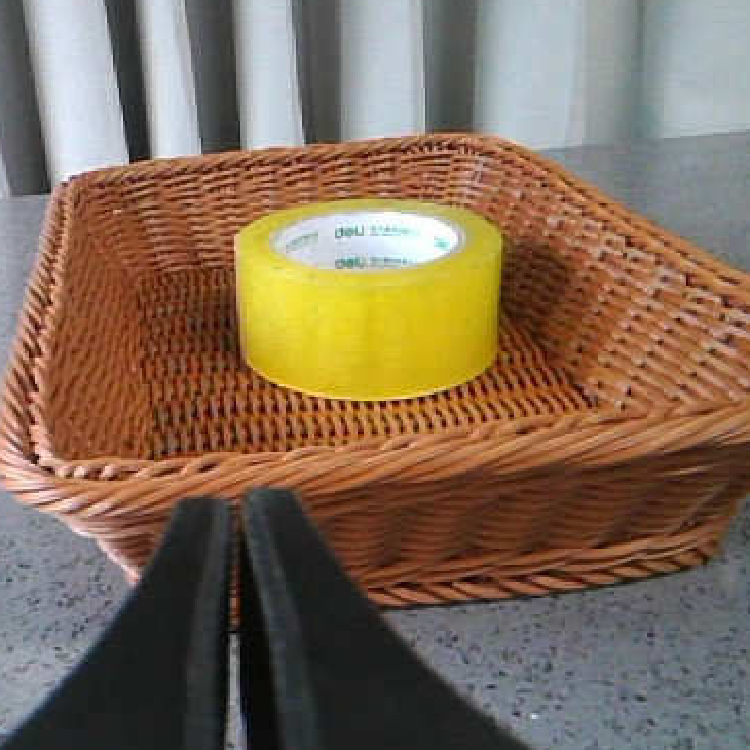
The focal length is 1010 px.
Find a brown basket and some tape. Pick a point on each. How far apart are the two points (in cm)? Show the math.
Brown basket: at (656, 383), depth ≈ 35.0 cm
Tape: at (368, 298), depth ≈ 37.0 cm
Gap in the image plane ≈ 10.1 cm
Depth gap = 37.0 - 35.0 = 2.0 cm
Distance = √(gap in the image plane² + depth gap²) = √(10.1² + 2.0²) = 10.3 cm
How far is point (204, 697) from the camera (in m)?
0.074
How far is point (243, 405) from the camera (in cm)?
39.2
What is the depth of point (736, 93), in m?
0.768
